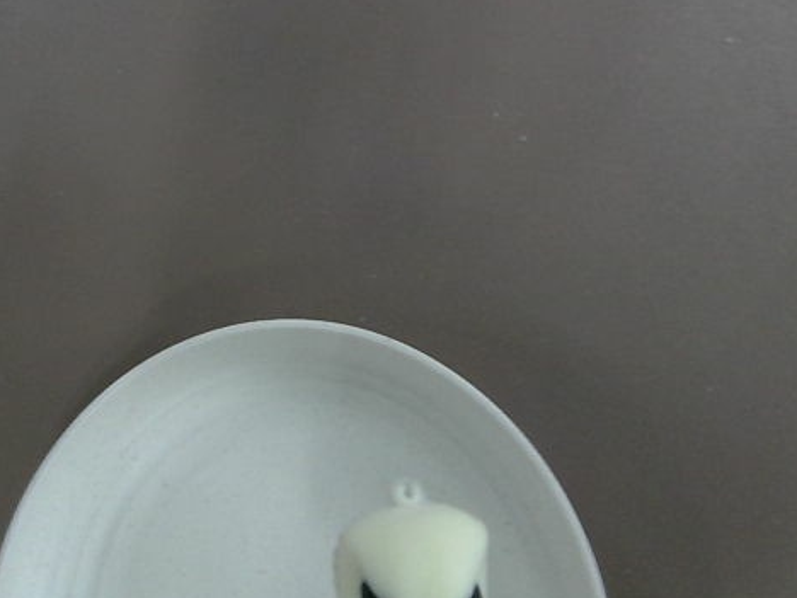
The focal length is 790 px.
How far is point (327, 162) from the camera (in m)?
0.320
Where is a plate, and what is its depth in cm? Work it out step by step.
Pixel: (206, 483)
Opposite edges: (43, 463), (544, 463)
Size in the image = 544 − 43 = 501 px
Physical size ≈ 16.7 cm
Distance from the camera = focal length × physical size / size in the image = 790 × 16.7 / 501 = 26.3 cm
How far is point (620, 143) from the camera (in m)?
0.302
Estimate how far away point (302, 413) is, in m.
0.283
